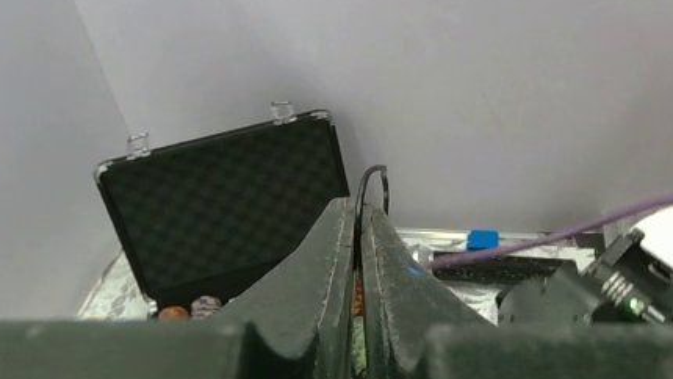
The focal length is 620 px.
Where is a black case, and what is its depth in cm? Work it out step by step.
Location: (207, 210)
Opposite edges: (119, 238), (347, 189)
Size in the image = sqrt((347 - 119)^2 + (238 - 189)^2) = 233 px
Real size ≈ 29.8 cm
Distance = focal length * real size / size in the image = 620 * 29.8 / 233 = 79.3 cm
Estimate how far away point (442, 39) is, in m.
0.760
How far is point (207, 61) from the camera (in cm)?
86.2
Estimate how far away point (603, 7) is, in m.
0.692
